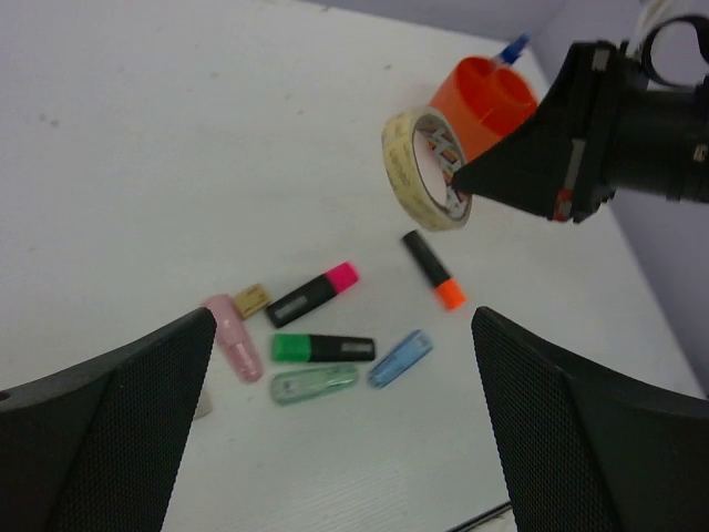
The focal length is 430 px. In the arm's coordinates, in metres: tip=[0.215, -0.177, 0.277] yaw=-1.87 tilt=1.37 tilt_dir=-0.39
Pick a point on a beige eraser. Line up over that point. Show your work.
Beige eraser: at (255, 298)
Where the gripper would land: (221, 439)
Offset right in the image: about 0.012 m
Offset up in the image: about 0.124 m
Image right, in the arm's axes = (cos(yaw), sin(yaw)) = (cos(-1.87), sin(-1.87)) = (-0.295, -0.956)
Image up, in the arm's axes = (-sin(yaw), cos(yaw)) = (0.956, -0.295)
Move = offset right * image right + offset up * image up = 0.012 * (-0.295, -0.956) + 0.124 * (0.956, -0.295) = (0.115, -0.048) m
Target = tip + move = (0.215, -0.177) + (0.115, -0.048) = (0.330, -0.225) m
Distance to move = sqrt(0.115^2 + (-0.048)^2) = 0.125 m
Lined up before the move (within 0.02 m)? 0.125 >= 0.02, so no
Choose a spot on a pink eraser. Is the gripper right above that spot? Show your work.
Pink eraser: at (233, 337)
Where the gripper would land: (221, 439)
Offset right in the image: about -0.003 m
Offset up in the image: about 0.084 m
Image right, in the arm's axes = (cos(yaw), sin(yaw)) = (cos(-1.87), sin(-1.87)) = (-0.295, -0.956)
Image up, in the arm's axes = (-sin(yaw), cos(yaw)) = (0.956, -0.295)
Move = offset right * image right + offset up * image up = -0.003 * (-0.295, -0.956) + 0.084 * (0.956, -0.295) = (0.081, -0.022) m
Target = tip + move = (0.215, -0.177) + (0.081, -0.022) = (0.296, -0.199) m
Distance to move = sqrt(0.081^2 + (-0.022)^2) = 0.084 m
Lined up (within 0.02 m)? 0.084 >= 0.02, so no
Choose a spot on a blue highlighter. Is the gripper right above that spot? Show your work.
Blue highlighter: at (417, 344)
Where the gripper would land: (221, 439)
Offset right in the image: about 0.186 m
Offset up in the image: about 0.101 m
Image right, in the arm's axes = (cos(yaw), sin(yaw)) = (cos(-1.87), sin(-1.87)) = (-0.295, -0.956)
Image up, in the arm's axes = (-sin(yaw), cos(yaw)) = (0.956, -0.295)
Move = offset right * image right + offset up * image up = 0.186 * (-0.295, -0.956) + 0.101 * (0.956, -0.295) = (0.042, -0.208) m
Target = tip + move = (0.215, -0.177) + (0.042, -0.208) = (0.257, -0.385) m
Distance to move = sqrt(0.042^2 + (-0.208)^2) = 0.212 m
Lined up (within 0.02 m)? 0.212 >= 0.02, so no
